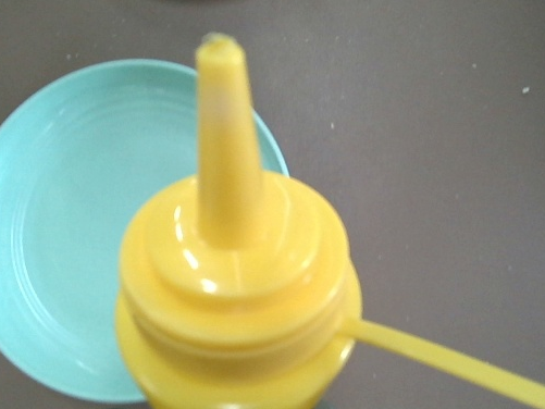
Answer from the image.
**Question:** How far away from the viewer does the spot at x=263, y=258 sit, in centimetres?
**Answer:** approx. 11 centimetres

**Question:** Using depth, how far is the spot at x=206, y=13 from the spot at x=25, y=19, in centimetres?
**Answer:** approx. 13 centimetres

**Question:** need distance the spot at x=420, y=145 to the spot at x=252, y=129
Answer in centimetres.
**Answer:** approx. 11 centimetres

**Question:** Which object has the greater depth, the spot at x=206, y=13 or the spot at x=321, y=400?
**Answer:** the spot at x=206, y=13

